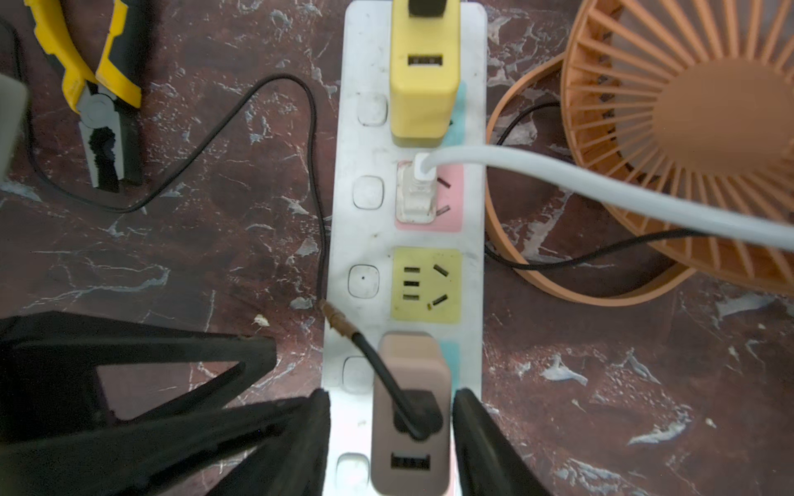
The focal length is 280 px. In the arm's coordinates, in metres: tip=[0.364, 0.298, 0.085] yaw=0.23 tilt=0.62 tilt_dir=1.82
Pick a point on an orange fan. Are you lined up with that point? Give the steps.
Orange fan: pixel (687, 128)
Where the gripper would land if lowered straight down: (392, 404)
Error right in the picture ≈ 0.118 m
Error up in the picture ≈ 0.098 m
Picture right, in the arm's axes = (cos(yaw), sin(yaw)) = (cos(0.23), sin(0.23)) = (0.974, 0.228)
Picture up, in the arm's axes = (-sin(yaw), cos(yaw)) = (-0.228, 0.974)
Move = error right * picture right + error up * picture up = 0.118 * (0.974, 0.228) + 0.098 * (-0.228, 0.974) = (0.093, 0.122) m
Target = tip + move = (0.364, 0.298) + (0.093, 0.122) = (0.457, 0.420) m
Length of the move = sqrt(0.093^2 + 0.122^2) = 0.153 m
Lined up (within 0.02 m)? 0.153 >= 0.02, so no
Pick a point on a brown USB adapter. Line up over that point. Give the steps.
Brown USB adapter: pixel (410, 373)
Where the gripper would land if lowered straight down: (392, 404)
Error right in the picture ≈ 0.006 m
Error up in the picture ≈ 0.011 m
Picture right, in the arm's axes = (cos(yaw), sin(yaw)) = (cos(0.23), sin(0.23)) = (0.974, 0.228)
Picture up, in the arm's axes = (-sin(yaw), cos(yaw)) = (-0.228, 0.974)
Move = error right * picture right + error up * picture up = 0.006 * (0.974, 0.228) + 0.011 * (-0.228, 0.974) = (0.003, 0.012) m
Target = tip + move = (0.364, 0.298) + (0.003, 0.012) = (0.367, 0.310) m
Length of the move = sqrt(0.003^2 + 0.012^2) = 0.012 m
Already lined up (within 0.02 m)? 0.012 < 0.02, so yes
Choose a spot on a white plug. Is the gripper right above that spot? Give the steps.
White plug: pixel (418, 193)
Where the gripper would land if lowered straight down: (392, 404)
Error right in the picture ≈ 0.011 m
Error up in the picture ≈ 0.076 m
Picture right, in the arm's axes = (cos(yaw), sin(yaw)) = (cos(0.23), sin(0.23)) = (0.974, 0.228)
Picture up, in the arm's axes = (-sin(yaw), cos(yaw)) = (-0.228, 0.974)
Move = error right * picture right + error up * picture up = 0.011 * (0.974, 0.228) + 0.076 * (-0.228, 0.974) = (-0.007, 0.077) m
Target = tip + move = (0.364, 0.298) + (-0.007, 0.077) = (0.357, 0.375) m
Length of the move = sqrt((-0.007)^2 + 0.077^2) = 0.077 m
Lined up (within 0.02 m)? 0.077 >= 0.02, so no
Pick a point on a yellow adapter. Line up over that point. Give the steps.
Yellow adapter: pixel (423, 86)
Where the gripper would land if lowered straight down: (392, 404)
Error right in the picture ≈ 0.010 m
Error up in the picture ≈ 0.104 m
Picture right, in the arm's axes = (cos(yaw), sin(yaw)) = (cos(0.23), sin(0.23)) = (0.974, 0.228)
Picture up, in the arm's axes = (-sin(yaw), cos(yaw)) = (-0.228, 0.974)
Move = error right * picture right + error up * picture up = 0.010 * (0.974, 0.228) + 0.104 * (-0.228, 0.974) = (-0.014, 0.104) m
Target = tip + move = (0.364, 0.298) + (-0.014, 0.104) = (0.350, 0.402) m
Length of the move = sqrt((-0.014)^2 + 0.104^2) = 0.105 m
Already lined up (within 0.02 m)? 0.105 >= 0.02, so no
